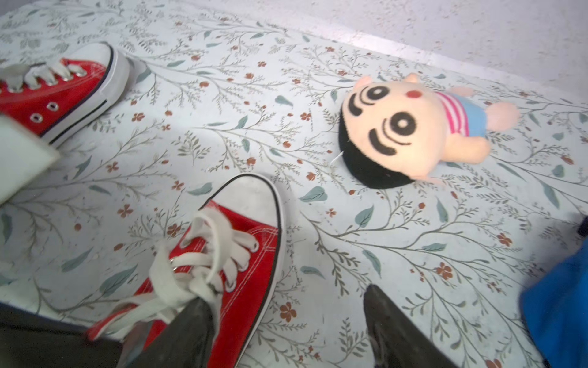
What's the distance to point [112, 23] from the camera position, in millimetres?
406

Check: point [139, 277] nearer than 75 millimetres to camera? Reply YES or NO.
NO

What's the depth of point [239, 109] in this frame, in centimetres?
31.0

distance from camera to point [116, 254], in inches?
7.7

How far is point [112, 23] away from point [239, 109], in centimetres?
34.8

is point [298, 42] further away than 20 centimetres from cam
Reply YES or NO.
YES

